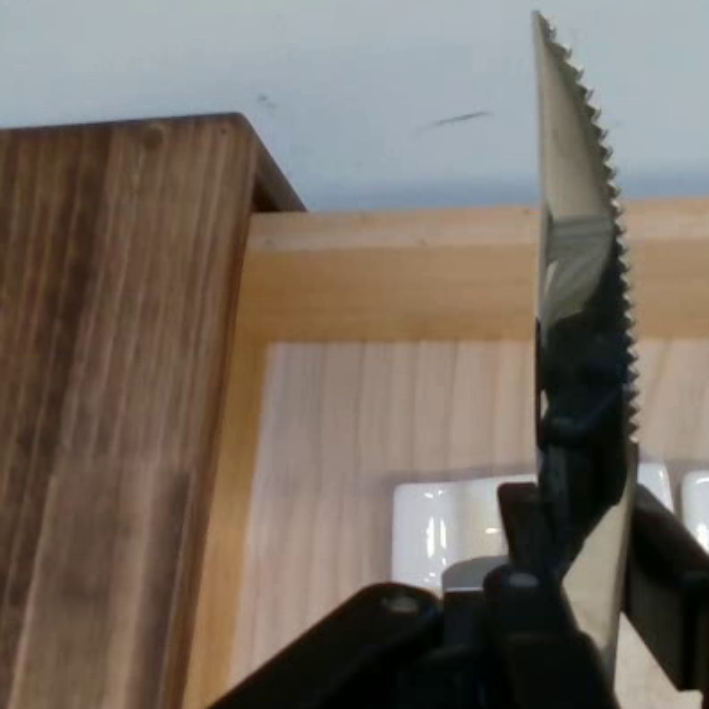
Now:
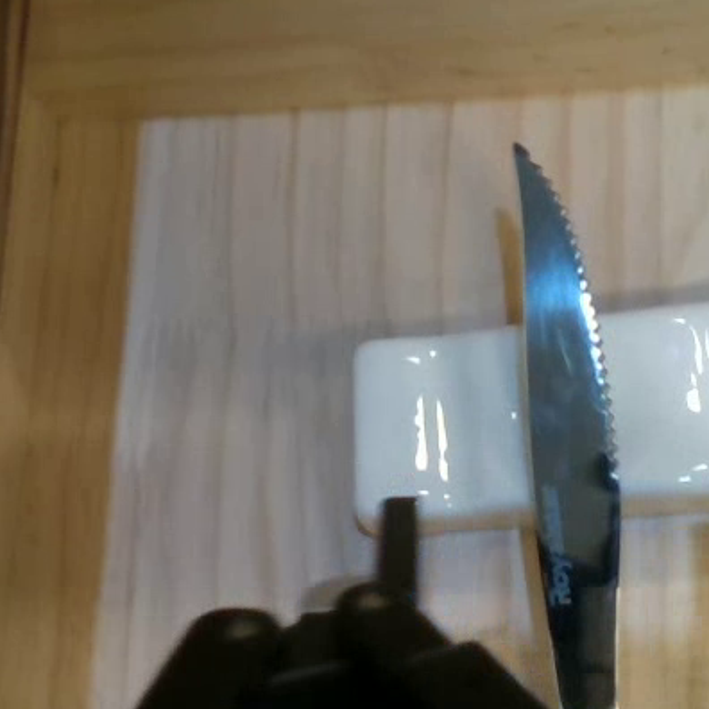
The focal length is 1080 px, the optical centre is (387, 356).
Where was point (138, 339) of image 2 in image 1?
[262, 477]
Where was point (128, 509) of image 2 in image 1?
[252, 582]
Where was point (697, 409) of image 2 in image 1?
hidden
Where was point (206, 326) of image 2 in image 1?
[304, 471]
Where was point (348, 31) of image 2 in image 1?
[395, 307]
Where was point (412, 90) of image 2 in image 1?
[433, 333]
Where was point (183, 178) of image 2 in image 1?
[293, 379]
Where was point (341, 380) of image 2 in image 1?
[384, 507]
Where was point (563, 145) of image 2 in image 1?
[523, 369]
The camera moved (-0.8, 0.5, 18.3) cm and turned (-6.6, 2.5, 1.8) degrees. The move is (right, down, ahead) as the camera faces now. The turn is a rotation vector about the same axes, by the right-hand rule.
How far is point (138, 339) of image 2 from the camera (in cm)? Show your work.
Same point in image 1: (262, 477)
Lens distortion: small
Without the rotation = (262, 477) rotated by (6.6, -2.5, -1.8) degrees = (217, 357)
Parallax in x = 217 - 138 = 79 px
Pixels from centre = 217 - 387 = -170 px
Depth = (focal length * move right - pixels from centre * move ahead) / parallax = (1080 * (-0.8) - (-170) * 18.3) / 79 = (-864 - (-3111)) / 79 = 2247 / 79 = 28.4 cm
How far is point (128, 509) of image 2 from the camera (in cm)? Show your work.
Same point in image 1: (252, 582)
Lens distortion: small
Without the rotation = (252, 582) rotated by (6.6, -2.5, -1.8) degrees = (212, 460)
Parallax in x = 212 - 128 = 84 px
Pixels from centre = 212 - 387 = -175 px
Depth = (focal length * move right - pixels from centre * move ahead) / parallax = (1080 * (-0.8) - (-175) * 18.3) / 84 = (-864 - (-3202.5)) / 84 = 2338.5 / 84 = 27.8 cm
